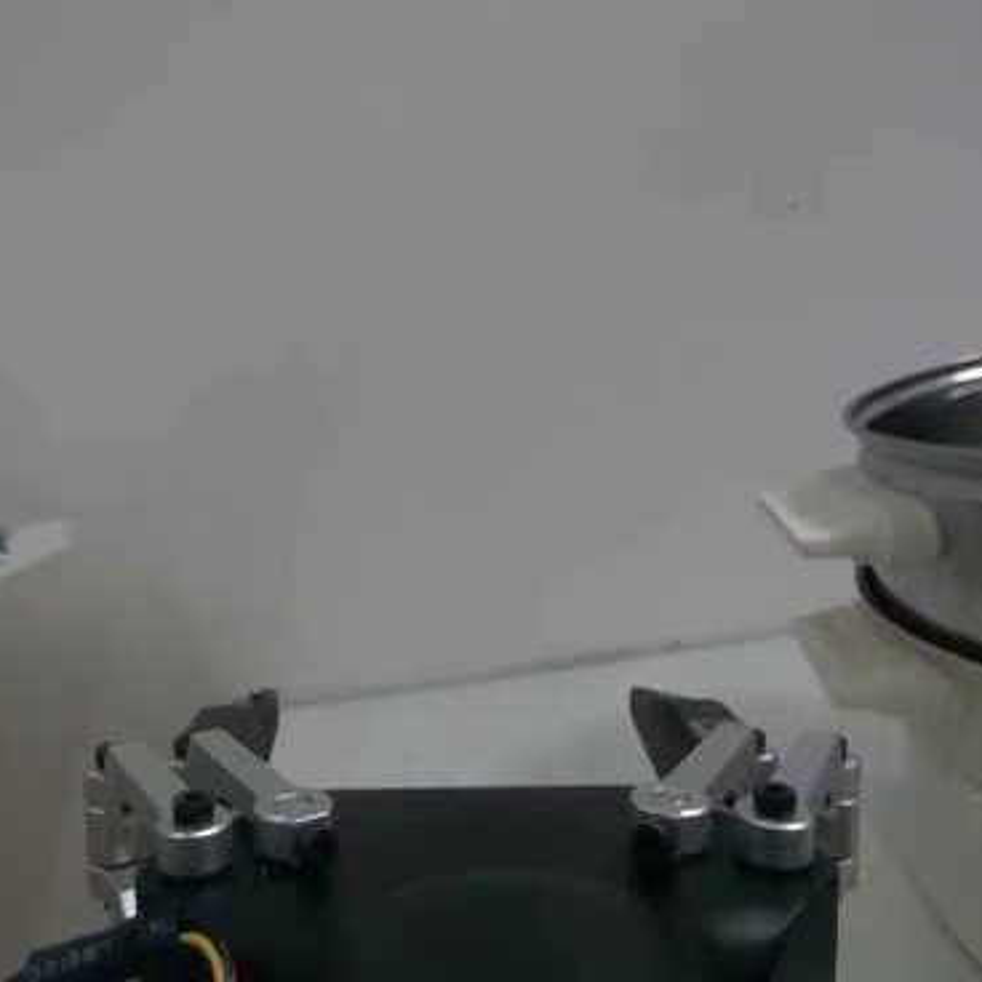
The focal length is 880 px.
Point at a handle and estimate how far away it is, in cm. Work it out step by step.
Pixel: (849, 519)
Edge pixels: (769, 513), (932, 513)
Span in the image = 932 - 769 = 163 px
Actual span ≈ 6.1 cm
Depth = focal length × actual span / span in the image = 880 × 6.1 / 163 = 32.9 cm
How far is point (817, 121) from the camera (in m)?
0.621
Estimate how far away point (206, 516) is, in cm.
74.7
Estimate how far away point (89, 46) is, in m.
0.680
